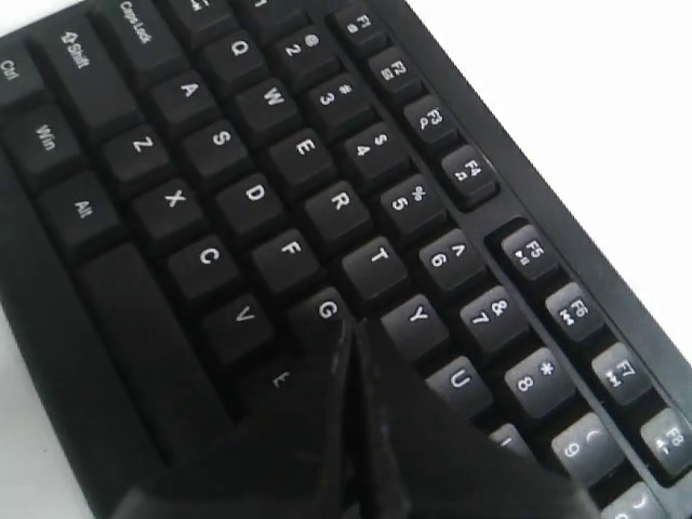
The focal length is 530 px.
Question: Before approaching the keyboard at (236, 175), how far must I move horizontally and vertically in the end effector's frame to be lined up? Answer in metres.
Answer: 0.031 metres left / 0.038 metres up.

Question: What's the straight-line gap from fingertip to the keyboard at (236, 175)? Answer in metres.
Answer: About 0.067 metres.

